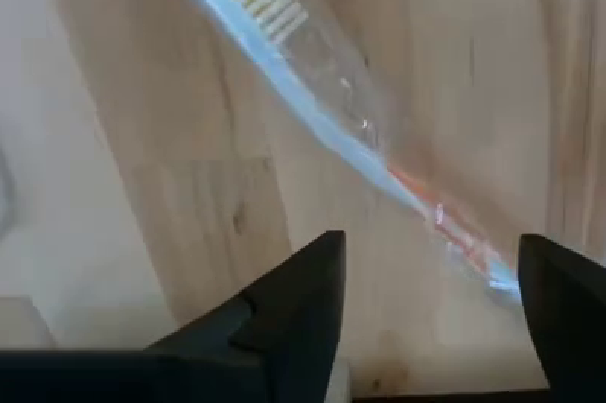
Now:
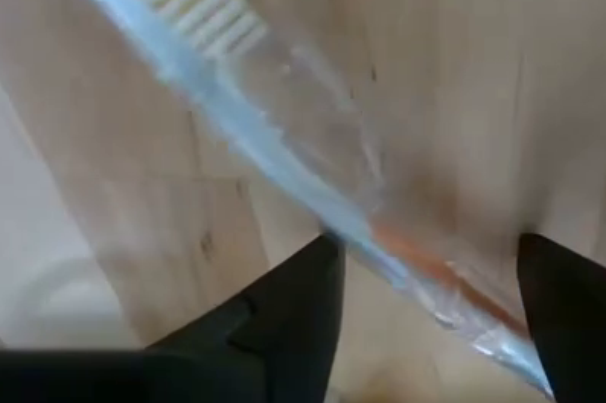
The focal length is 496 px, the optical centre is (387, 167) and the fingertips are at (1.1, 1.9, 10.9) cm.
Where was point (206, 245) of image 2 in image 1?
[237, 218]
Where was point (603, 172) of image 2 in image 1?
[544, 129]
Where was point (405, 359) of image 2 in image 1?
[407, 319]
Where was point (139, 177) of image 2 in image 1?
[188, 161]
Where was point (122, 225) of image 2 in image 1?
[170, 210]
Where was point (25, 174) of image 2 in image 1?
[96, 166]
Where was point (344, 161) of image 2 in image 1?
[363, 122]
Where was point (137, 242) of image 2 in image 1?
[182, 225]
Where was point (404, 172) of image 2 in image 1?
[403, 132]
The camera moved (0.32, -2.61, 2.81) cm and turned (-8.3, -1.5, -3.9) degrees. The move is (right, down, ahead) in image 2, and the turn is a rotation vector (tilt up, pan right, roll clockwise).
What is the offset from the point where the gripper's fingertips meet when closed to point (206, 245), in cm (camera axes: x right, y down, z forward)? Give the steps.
Match in image 1: (237, 218)
Lens distortion: small
With the camera's turn undone = (237, 218) rotated by (8.3, 1.5, 3.9) degrees = (251, 136)
Shift in y = 136 − 245 = -109 px
Pixels from centre = 136 − 167 = -31 px
Depth = (focal length × move down − pixels from centre × move ahead) ÷ shift = (496 × (-2.61) − (-31) × 2.81) ÷ (-109) = (-1294.56 − (-87.11)) ÷ (-109) = -1207.45 ÷ (-109) = 11.1 cm
Right of the camera = (x − centre x) × depth ÷ focal length = (206 − 387) × 11.1 ÷ 496 = -4.1 cm
Down from the camera = (y − centre y) × depth ÷ focal length = (245 − 167) × 11.1 ÷ 496 = 1.7 cm
From the fingertips = (right, down, depth) − fingertips = (-4.1, 1.7, 11.1) − (1.1, 1.9, 10.9) = (-5.2, -0.2, 0.2) cm
Between the fingers? no
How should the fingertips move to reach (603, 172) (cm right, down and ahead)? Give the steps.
Match in image 1: (544, 129)
Lens distortion: small
With the camera's turn undone = (544, 129) rotated by (8.3, 1.5, 3.9) degrees = (567, 66)
Shift in y = 66 − 172 = -106 px
Pixels from centre = 66 − 167 = -101 px
Depth = (focal length × move down − pixels from centre × move ahead) ÷ shift = (496 × (-2.61) − (-101) × 2.81) ÷ (-106) = (-1294.56 − (-283.81)) ÷ (-106) = -1010.75 ÷ (-106) = 9.5 cm
Right of the camera = (x − centre x) × depth ÷ focal length = (603 − 387) × 9.5 ÷ 496 = 4.1 cm
Down from the camera = (y − centre y) × depth ÷ focal length = (172 − 167) × 9.5 ÷ 496 = 0.1 cm
From the fingertips = (right, down, depth) − fingertips = (4.1, 0.1, 9.5) − (1.1, 1.9, 10.9) = (3.0, -1.8, -1.4) cm
Between the fingers? no
